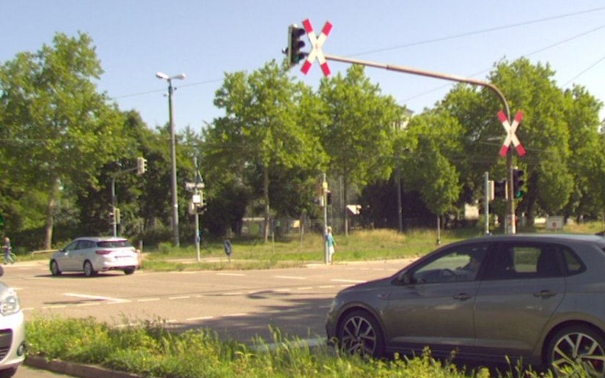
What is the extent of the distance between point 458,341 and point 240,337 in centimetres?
424

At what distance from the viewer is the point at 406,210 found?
7599cm

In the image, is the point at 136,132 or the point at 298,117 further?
the point at 136,132

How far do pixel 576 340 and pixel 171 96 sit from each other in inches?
1812

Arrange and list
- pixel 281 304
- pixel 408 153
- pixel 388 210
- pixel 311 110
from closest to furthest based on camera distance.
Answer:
pixel 281 304 < pixel 311 110 < pixel 408 153 < pixel 388 210

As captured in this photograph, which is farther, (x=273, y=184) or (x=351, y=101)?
(x=273, y=184)

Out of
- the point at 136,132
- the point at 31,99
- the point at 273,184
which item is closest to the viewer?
the point at 31,99

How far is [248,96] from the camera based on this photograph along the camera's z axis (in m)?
53.1

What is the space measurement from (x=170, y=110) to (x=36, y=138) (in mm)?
8945

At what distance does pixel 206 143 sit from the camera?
62640 mm

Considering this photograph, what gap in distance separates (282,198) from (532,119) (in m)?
22.8

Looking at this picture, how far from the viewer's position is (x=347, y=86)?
58664mm

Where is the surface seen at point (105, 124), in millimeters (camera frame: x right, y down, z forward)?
(-13534, -4302, 51673)

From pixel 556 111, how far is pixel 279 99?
26.8m

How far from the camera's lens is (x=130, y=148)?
5733 centimetres

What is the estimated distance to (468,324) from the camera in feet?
23.2

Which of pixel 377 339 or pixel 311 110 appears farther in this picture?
pixel 311 110

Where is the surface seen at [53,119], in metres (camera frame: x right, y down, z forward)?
(-18.30, -4.91, 55.13)

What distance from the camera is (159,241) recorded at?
5716 centimetres

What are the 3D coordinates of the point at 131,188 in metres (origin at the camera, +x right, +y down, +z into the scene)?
(-13.09, -0.01, 56.96)

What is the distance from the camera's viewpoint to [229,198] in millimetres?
61346

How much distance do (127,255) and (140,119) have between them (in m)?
33.4

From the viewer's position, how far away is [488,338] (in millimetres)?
6911
